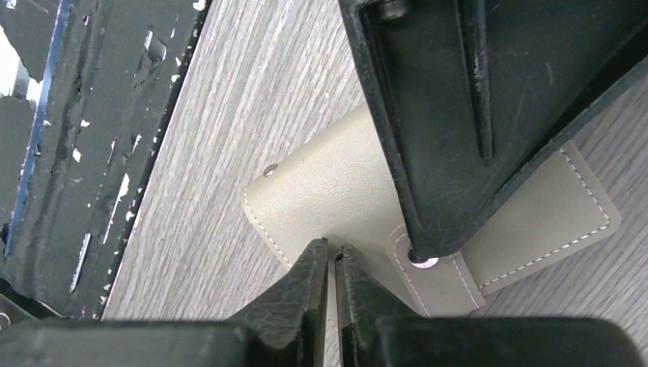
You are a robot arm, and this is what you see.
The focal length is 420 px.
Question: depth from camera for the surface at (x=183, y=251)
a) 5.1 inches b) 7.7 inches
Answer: b) 7.7 inches

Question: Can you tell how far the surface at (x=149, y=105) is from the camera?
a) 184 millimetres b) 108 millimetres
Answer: a) 184 millimetres

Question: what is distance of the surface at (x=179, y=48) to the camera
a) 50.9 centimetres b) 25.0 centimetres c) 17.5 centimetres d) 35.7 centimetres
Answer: c) 17.5 centimetres

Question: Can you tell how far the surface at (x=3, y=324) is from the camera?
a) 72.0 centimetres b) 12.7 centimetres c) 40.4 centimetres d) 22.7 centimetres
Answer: d) 22.7 centimetres

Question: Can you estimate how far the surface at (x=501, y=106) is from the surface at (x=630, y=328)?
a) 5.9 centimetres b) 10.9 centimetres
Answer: b) 10.9 centimetres

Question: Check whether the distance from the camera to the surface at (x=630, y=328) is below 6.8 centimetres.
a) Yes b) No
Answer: b) No

